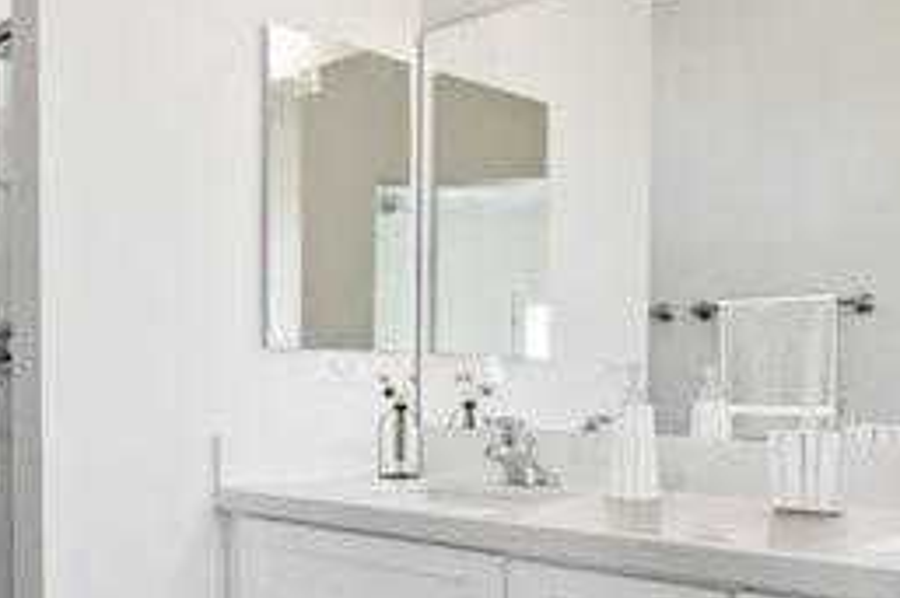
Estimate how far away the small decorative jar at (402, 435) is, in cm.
249.2
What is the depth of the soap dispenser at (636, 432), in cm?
201.8
